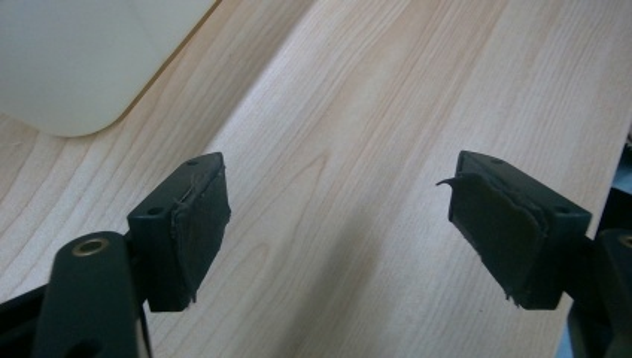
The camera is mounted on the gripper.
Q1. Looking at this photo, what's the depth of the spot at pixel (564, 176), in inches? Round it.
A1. 6 in

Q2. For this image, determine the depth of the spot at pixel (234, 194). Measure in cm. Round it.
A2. 15 cm

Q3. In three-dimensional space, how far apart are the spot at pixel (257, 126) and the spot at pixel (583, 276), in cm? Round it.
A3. 13 cm

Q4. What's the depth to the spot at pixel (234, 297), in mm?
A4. 134 mm

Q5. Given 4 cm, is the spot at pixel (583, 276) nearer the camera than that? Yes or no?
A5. No

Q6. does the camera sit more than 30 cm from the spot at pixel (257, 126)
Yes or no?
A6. No

